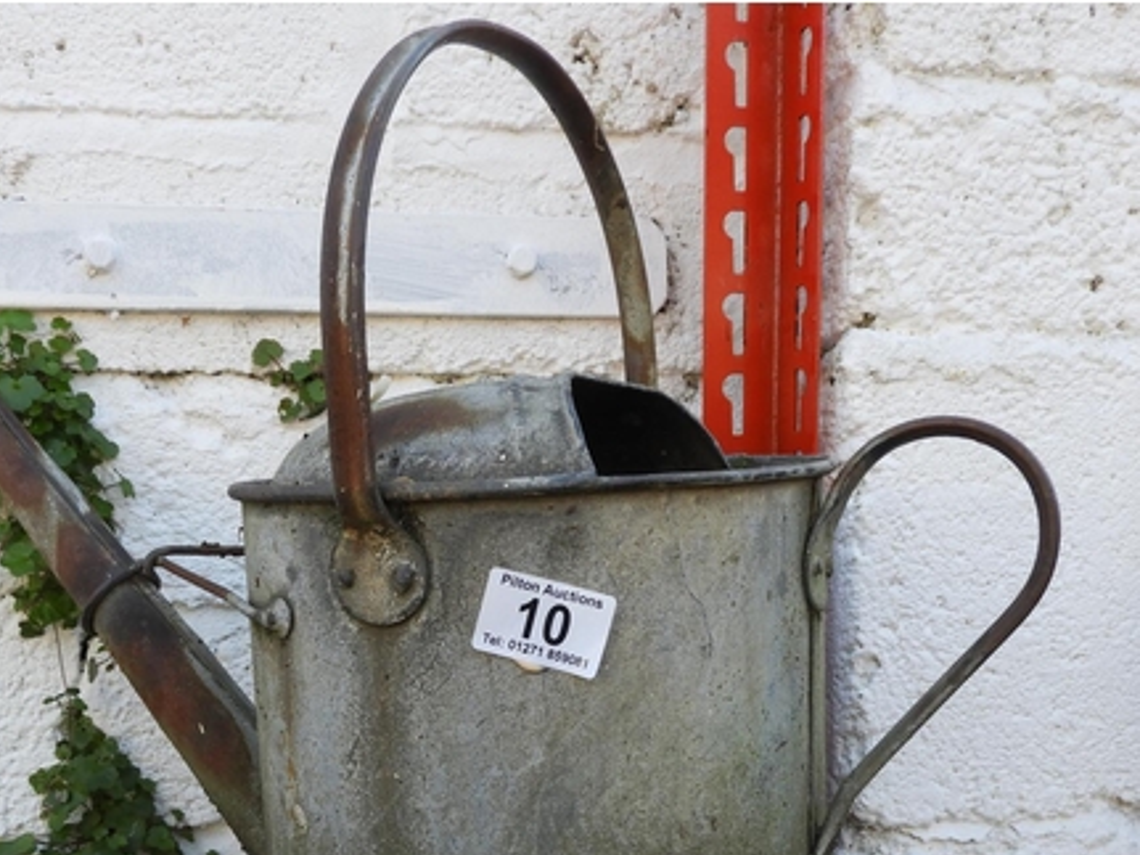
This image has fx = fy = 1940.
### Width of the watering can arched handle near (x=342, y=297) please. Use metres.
0.127 metres wide.

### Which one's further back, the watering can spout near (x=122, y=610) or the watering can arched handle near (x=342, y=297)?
Farther: the watering can spout

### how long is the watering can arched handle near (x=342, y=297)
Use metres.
It measures roughly 0.223 metres.

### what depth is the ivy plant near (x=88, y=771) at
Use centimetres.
Roughly 98.8 centimetres from the viewpoint.

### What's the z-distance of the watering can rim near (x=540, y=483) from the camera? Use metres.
I'd estimate 0.712 metres.

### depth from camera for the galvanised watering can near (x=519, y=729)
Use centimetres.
Depth: 73.8 centimetres.

